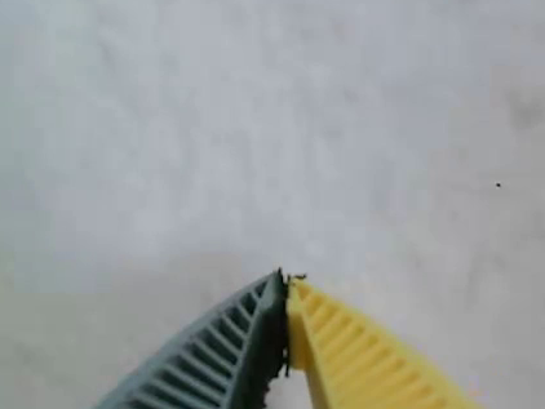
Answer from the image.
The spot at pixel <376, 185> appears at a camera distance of 144 millimetres.
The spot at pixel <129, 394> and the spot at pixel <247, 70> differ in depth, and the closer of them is the spot at pixel <129, 394>.
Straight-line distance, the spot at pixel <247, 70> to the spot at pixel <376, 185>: 46 millimetres.
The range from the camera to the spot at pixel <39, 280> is 153 millimetres.
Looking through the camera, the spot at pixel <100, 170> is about 156 millimetres away.
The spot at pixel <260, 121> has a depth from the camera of 151 millimetres.
